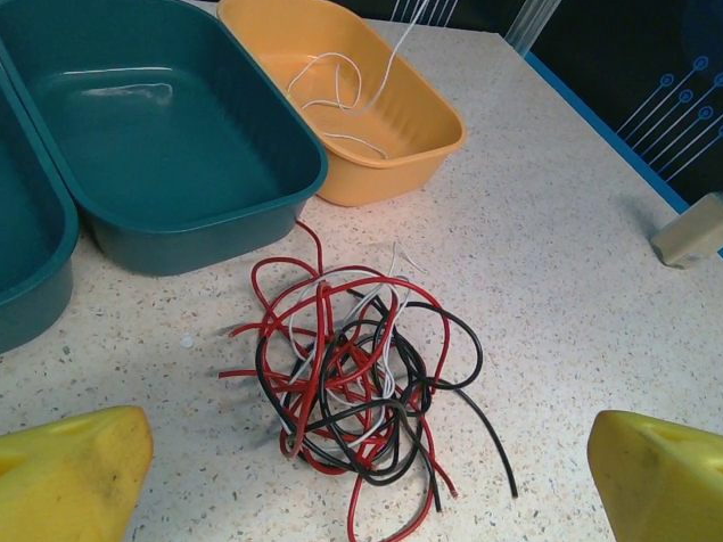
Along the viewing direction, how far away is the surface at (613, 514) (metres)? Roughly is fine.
The surface at (613, 514) sits about 0.09 m away.

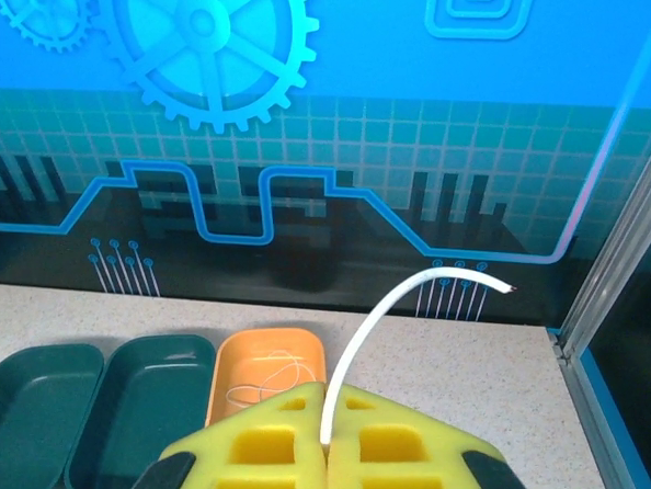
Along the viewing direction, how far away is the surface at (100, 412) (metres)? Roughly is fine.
The surface at (100, 412) sits about 0.60 m away.

